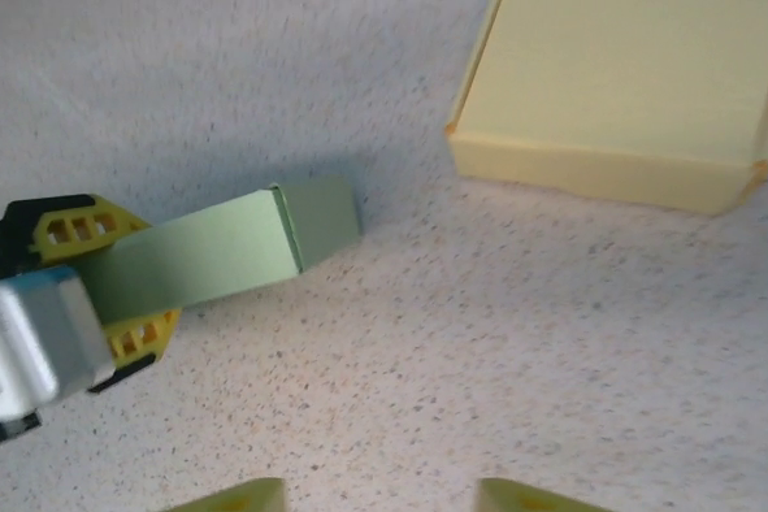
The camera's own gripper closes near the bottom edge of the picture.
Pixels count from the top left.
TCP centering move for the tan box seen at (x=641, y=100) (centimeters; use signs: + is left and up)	(-12.8, 5.7)
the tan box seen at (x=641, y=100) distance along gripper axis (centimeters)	19.8
